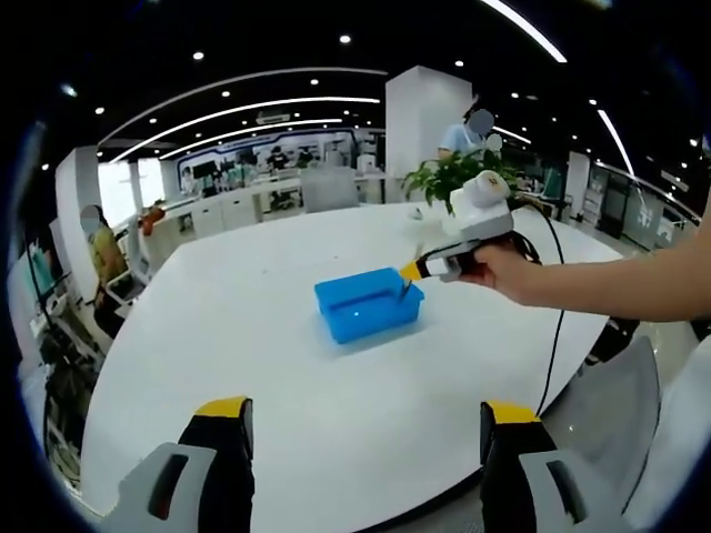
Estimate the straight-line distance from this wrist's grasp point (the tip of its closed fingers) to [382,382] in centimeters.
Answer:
20.3

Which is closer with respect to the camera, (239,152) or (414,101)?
(414,101)

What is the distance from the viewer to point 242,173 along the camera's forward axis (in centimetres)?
425.0

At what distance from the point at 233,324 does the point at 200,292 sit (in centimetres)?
21.3

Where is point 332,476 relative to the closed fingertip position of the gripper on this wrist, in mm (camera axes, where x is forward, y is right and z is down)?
(76, -43, 146)

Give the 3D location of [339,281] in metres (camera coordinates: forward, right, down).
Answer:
(0.437, -0.055, -0.013)

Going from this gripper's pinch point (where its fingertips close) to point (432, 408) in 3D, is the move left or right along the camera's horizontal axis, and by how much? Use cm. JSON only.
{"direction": "right", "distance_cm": 7.8}

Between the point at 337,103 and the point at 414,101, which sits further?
the point at 337,103

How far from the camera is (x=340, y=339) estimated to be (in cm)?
36.2

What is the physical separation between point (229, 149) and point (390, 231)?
5.34 metres

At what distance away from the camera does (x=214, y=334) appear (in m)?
0.38

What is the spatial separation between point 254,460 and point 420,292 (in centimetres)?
36.0

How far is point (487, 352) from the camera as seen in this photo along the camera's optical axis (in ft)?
1.11

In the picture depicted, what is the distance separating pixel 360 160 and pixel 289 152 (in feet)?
7.60

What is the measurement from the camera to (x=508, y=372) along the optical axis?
29.9 cm

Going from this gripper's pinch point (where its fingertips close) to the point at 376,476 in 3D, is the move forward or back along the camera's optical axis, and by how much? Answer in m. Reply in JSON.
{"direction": "forward", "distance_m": 0.077}

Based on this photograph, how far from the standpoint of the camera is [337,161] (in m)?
2.92

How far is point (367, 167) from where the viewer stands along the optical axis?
10.605ft

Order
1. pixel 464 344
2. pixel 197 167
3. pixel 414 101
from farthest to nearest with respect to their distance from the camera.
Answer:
1. pixel 197 167
2. pixel 414 101
3. pixel 464 344

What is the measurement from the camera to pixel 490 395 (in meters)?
0.27

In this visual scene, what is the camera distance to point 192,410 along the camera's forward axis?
237mm

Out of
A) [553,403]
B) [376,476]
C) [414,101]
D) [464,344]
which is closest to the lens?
[376,476]

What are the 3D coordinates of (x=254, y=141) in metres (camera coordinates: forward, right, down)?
(4.025, -2.543, -3.279)

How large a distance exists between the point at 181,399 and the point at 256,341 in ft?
0.57

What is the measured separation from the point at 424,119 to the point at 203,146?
4981mm

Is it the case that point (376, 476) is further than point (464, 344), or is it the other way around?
point (464, 344)

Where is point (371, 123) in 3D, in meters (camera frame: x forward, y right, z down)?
(4.455, 0.062, -3.807)
